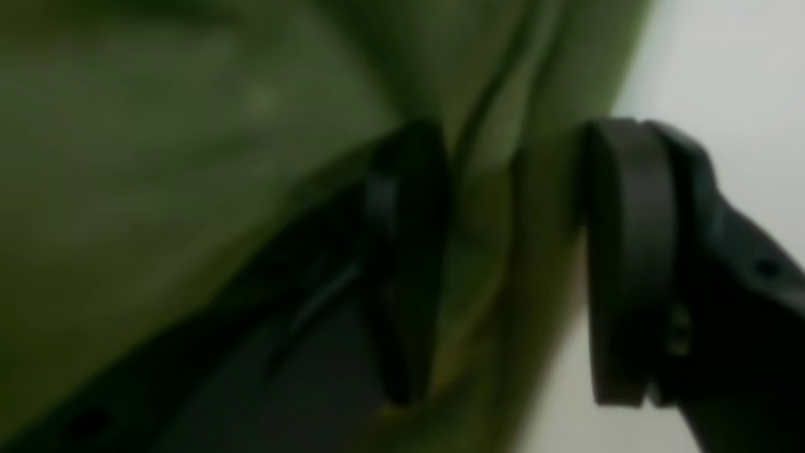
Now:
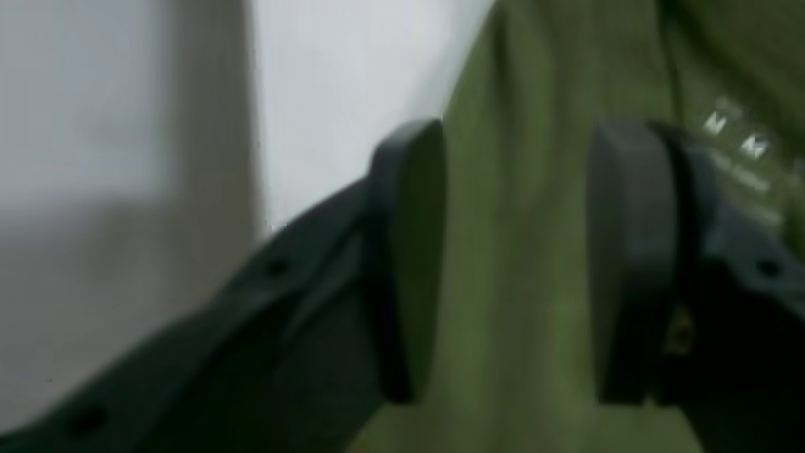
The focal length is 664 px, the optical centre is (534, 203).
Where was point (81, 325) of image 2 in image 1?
out of view
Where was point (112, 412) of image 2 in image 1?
on the gripper
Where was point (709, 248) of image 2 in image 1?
on the gripper
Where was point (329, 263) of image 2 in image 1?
on the gripper
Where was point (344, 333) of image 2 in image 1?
on the gripper
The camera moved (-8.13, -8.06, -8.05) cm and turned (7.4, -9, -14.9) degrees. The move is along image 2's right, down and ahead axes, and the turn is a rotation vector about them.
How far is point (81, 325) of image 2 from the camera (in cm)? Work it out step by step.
Match in image 1: out of view, so can't triangulate
Estimated depth ≈ 40.0 cm
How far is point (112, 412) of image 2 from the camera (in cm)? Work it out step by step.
Match in image 1: it moves with the camera, so can't triangulate
Estimated depth ≈ 6.0 cm
